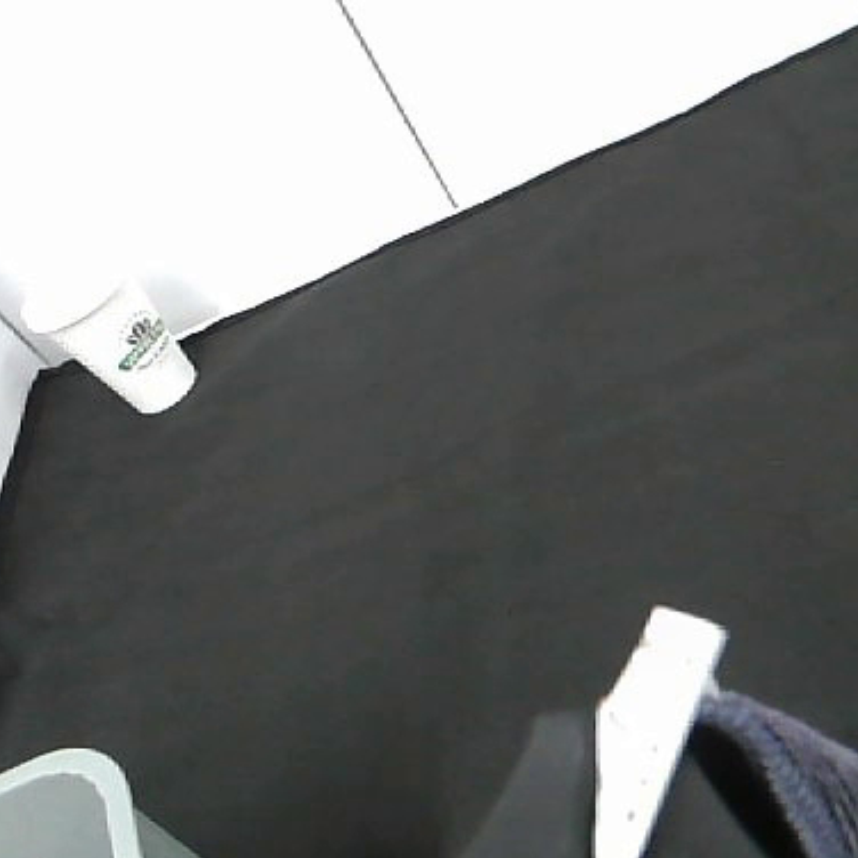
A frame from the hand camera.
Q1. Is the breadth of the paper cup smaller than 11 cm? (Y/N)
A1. Y.

